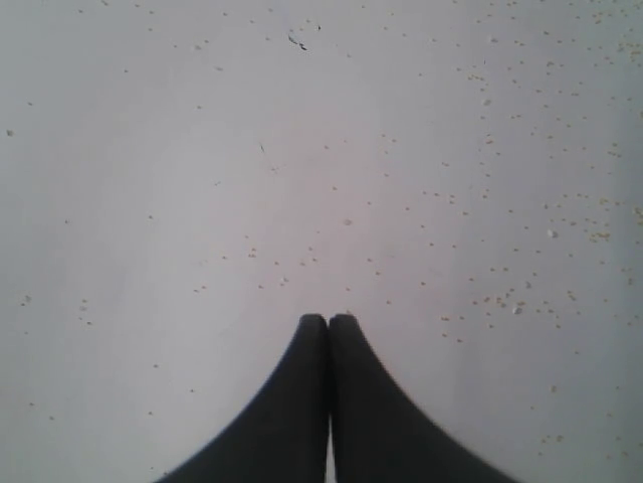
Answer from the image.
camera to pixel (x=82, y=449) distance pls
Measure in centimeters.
29.6 cm.

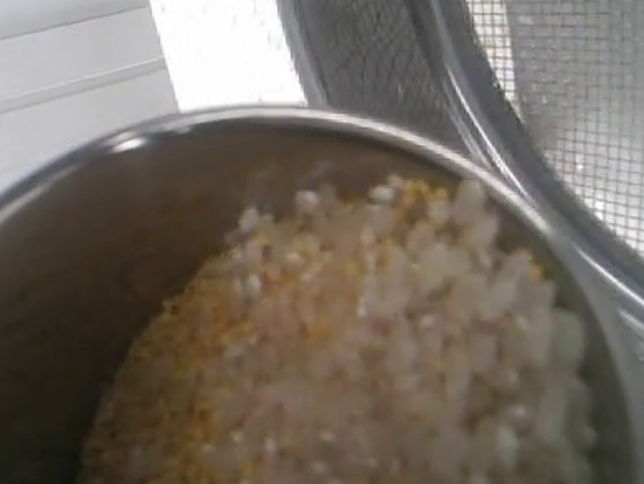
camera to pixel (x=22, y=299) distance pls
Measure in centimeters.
9.3 cm.

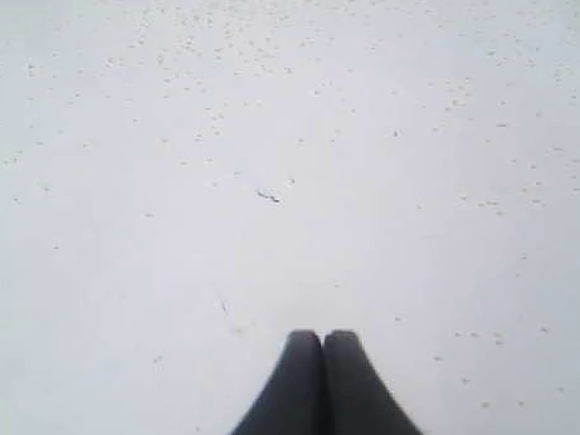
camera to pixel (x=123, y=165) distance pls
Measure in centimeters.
35.7 cm.

